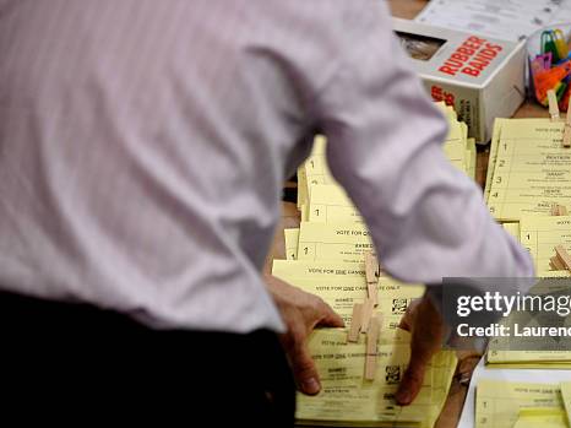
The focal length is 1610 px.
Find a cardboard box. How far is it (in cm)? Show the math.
Pixel: (467, 72)
Opposite edges: (393, 20), (517, 108)
Size in the image = sqrt((517 - 393)^2 + (108 - 20)^2) = 152 px
Physical size ≈ 16.4 cm
Depth = focal length * physical size / size in the image = 1610 * 16.4 / 152 = 173.7 cm
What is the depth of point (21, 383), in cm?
121.5
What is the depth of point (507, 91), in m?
1.758
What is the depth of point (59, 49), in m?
1.116
